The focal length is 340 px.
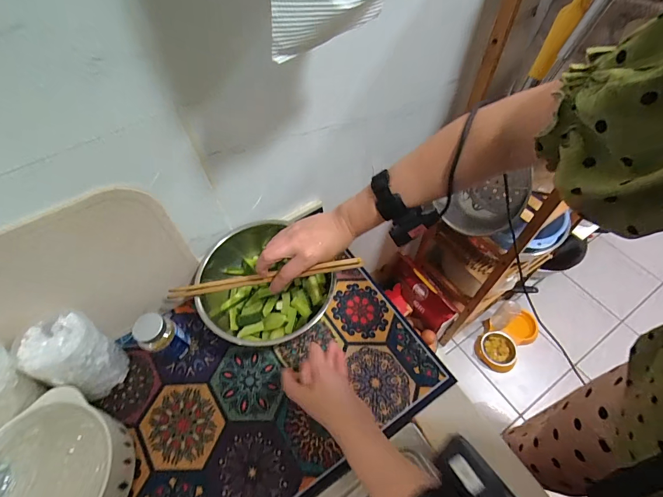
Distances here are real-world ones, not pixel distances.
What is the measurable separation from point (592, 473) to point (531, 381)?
69.9 cm

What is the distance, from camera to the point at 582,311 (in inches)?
53.23

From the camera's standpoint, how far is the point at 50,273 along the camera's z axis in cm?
42.6

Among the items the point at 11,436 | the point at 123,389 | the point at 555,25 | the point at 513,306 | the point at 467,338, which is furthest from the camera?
the point at 467,338

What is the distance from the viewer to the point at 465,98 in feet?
2.131

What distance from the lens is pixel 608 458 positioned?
535mm

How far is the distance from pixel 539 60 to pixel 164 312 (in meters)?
0.702

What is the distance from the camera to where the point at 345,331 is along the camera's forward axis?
56.0 cm

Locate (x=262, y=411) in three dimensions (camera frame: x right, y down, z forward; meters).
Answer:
(-0.100, 0.237, 0.498)

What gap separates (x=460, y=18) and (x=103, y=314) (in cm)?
72.4

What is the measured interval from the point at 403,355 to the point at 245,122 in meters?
0.410

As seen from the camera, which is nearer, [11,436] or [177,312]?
[11,436]

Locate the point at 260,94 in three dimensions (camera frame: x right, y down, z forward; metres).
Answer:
(-0.086, -0.186, 0.415)

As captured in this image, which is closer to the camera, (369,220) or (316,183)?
(369,220)

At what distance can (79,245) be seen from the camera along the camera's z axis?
42.3 cm

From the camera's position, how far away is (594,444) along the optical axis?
55.4cm

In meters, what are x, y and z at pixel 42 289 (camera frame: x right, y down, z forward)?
(-0.365, 0.052, 0.433)

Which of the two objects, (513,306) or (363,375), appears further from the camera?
(513,306)

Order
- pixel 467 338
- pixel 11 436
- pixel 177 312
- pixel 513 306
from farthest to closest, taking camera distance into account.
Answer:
pixel 467 338, pixel 513 306, pixel 177 312, pixel 11 436

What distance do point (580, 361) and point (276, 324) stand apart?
125.6 cm

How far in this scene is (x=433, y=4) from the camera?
49.4 centimetres

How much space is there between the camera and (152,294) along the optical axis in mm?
543

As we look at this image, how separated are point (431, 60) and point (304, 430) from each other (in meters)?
0.631
